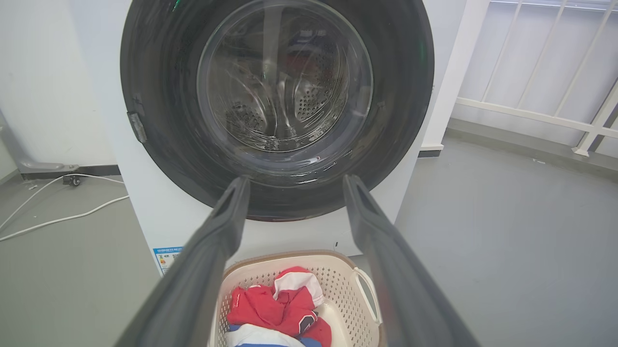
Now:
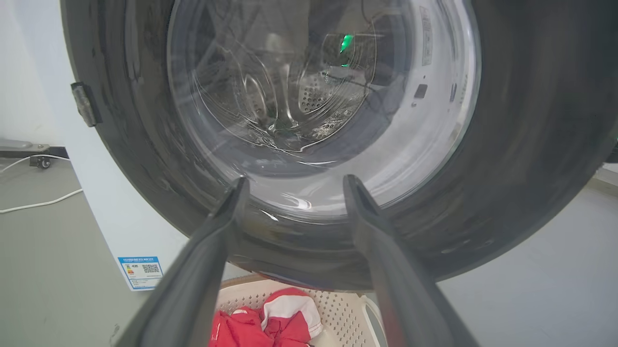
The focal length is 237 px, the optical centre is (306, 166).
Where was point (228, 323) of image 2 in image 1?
[246, 294]
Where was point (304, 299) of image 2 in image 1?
[308, 275]
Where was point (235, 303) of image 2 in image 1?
[250, 281]
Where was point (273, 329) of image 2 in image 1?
[283, 301]
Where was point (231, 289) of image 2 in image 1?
[246, 268]
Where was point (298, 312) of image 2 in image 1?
[303, 286]
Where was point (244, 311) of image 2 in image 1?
[258, 285]
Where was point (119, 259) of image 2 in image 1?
[154, 250]
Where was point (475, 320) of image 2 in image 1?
[463, 293]
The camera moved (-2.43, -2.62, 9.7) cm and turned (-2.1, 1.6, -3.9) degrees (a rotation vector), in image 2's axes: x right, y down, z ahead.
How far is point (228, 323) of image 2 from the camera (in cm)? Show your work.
In image 1: (246, 294)
Lens distortion: small
Corrected for the turn = (246, 294) rotated by (2.1, -1.6, 3.9) degrees = (232, 279)
Shift in y = 279 - 323 = -44 px
Pixels from centre = 279 - 166 = 113 px
Depth = (focal length * move down - pixels from centre * move ahead) / shift = (237 * (-2.62) - 113 * 9.7) / (-44) = (-620.94 - 1096.1) / (-44) = -1717.04 / (-44) = 39.0 cm
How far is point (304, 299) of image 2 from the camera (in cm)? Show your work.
In image 1: (308, 275)
Lens distortion: small
Corrected for the turn = (308, 275) rotated by (2.1, -1.6, 3.9) degrees = (294, 264)
Shift in y = 264 - 299 = -35 px
Pixels from centre = 264 - 166 = 98 px
Depth = (focal length * move down - pixels from centre * move ahead) / shift = (237 * (-2.62) - 98 * 9.7) / (-35) = (-620.94 - 950.6) / (-35) = -1571.54 / (-35) = 44.9 cm
